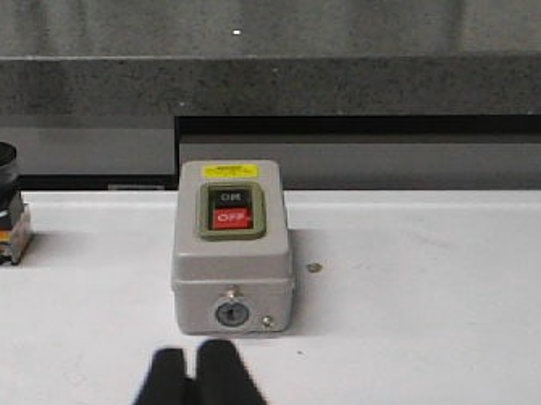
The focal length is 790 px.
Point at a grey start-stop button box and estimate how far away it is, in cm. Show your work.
Position in the image: (233, 255)
Edge pixels: (174, 249), (290, 246)
Span in the image = √((290 - 174)² + (249 - 246)²) = 116 px
Actual span ≈ 5.5 cm
Distance = focal length × actual span / span in the image = 790 × 5.5 / 116 = 37.5 cm
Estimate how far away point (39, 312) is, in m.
0.420
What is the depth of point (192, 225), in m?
0.397
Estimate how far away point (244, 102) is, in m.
0.492
